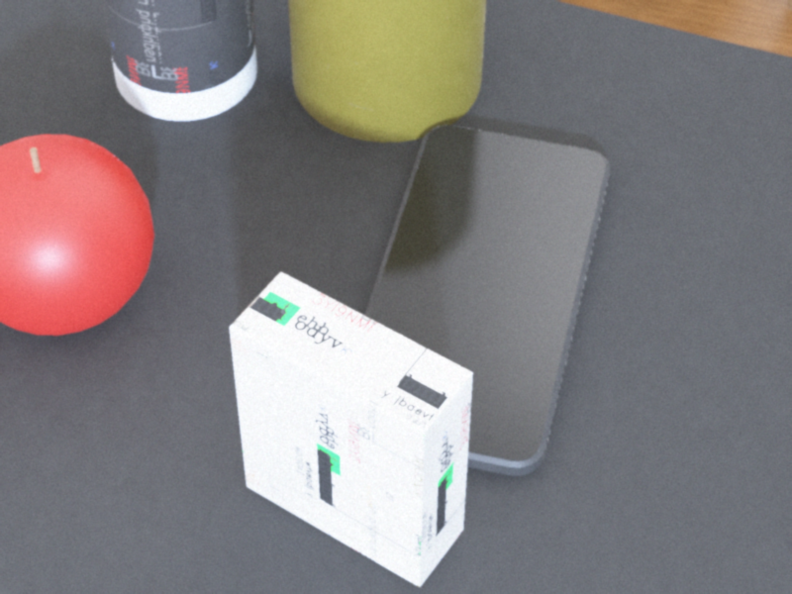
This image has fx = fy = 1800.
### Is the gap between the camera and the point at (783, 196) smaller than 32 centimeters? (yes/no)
no

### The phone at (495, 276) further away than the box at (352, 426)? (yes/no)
yes

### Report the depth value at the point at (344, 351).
54.9 centimeters

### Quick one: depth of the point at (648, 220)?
70.6 centimeters

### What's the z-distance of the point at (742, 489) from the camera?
62.6 centimeters

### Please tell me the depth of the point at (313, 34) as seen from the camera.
70.3 centimeters

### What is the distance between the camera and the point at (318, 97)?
72.9 centimeters

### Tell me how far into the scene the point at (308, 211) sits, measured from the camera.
70.8 centimeters

